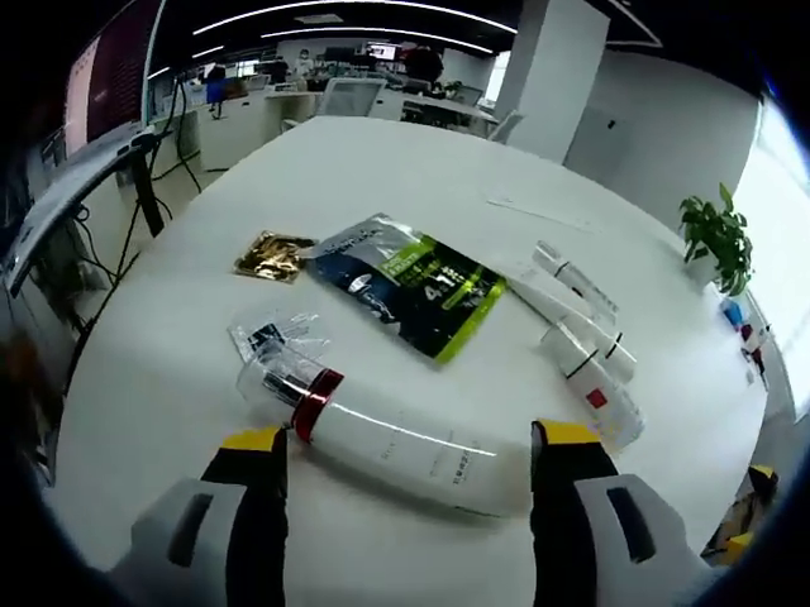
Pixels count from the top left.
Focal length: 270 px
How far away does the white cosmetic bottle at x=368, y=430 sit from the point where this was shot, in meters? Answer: 0.108 meters
